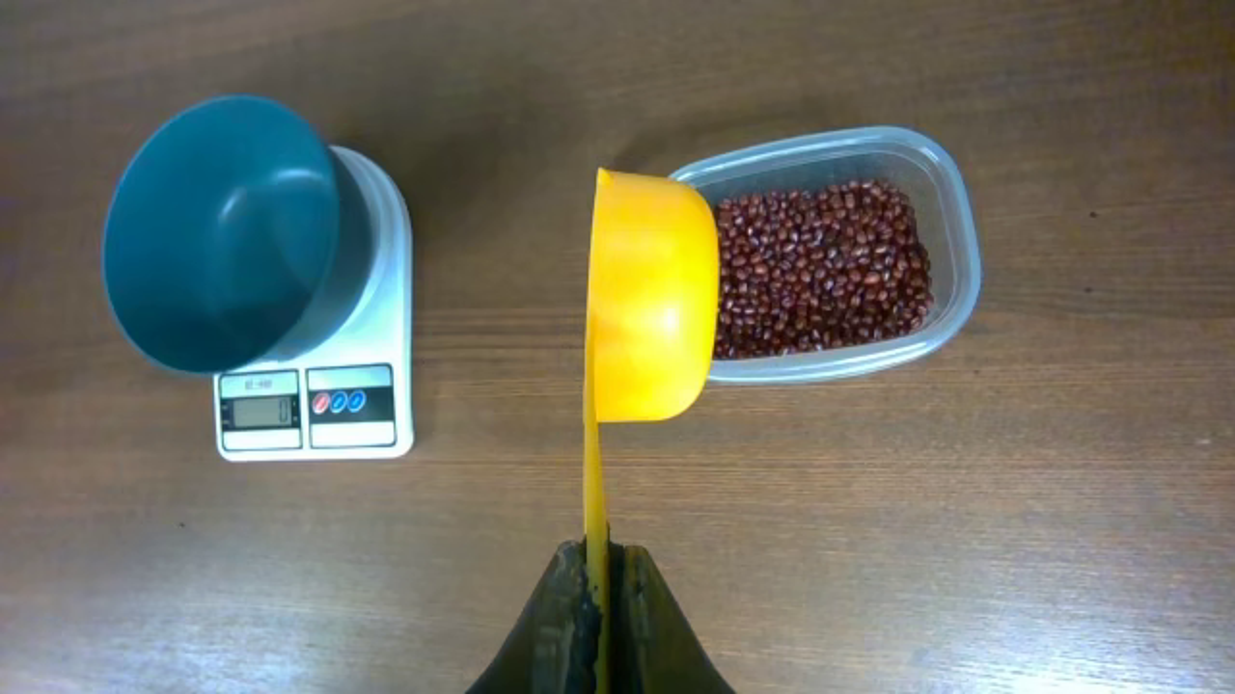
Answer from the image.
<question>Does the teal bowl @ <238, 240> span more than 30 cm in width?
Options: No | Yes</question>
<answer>No</answer>
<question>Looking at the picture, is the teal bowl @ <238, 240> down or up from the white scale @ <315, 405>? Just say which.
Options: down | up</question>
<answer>up</answer>
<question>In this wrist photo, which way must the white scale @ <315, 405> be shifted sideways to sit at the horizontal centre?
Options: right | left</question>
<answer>right</answer>
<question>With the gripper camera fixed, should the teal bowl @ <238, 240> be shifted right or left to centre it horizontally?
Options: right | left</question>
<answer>right</answer>
